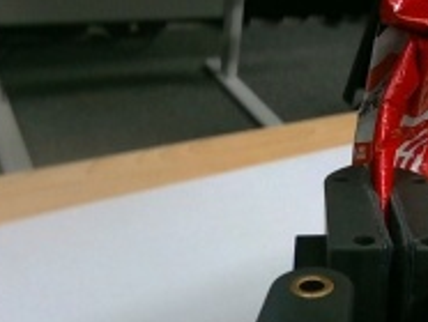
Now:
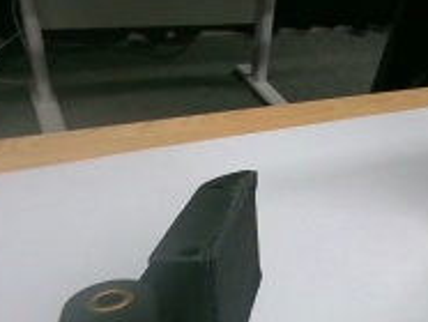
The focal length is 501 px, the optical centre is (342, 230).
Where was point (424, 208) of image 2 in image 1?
hidden
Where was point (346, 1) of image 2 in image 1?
out of view
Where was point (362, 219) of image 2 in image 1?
hidden
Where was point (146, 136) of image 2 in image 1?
[93, 181]
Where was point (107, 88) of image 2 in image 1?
[65, 87]
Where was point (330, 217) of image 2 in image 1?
hidden
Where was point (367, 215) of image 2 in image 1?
hidden
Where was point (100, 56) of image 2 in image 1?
[57, 51]
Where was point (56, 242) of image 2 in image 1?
out of view
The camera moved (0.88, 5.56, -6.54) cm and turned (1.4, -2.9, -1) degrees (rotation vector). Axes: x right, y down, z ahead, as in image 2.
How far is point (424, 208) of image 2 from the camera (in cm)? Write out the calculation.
Match in image 1: hidden, so can't triangulate
Estimated depth ≈ 44.6 cm
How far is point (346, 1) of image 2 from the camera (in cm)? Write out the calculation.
Match in image 1: out of view, so can't triangulate
Estimated depth ≈ 253.7 cm
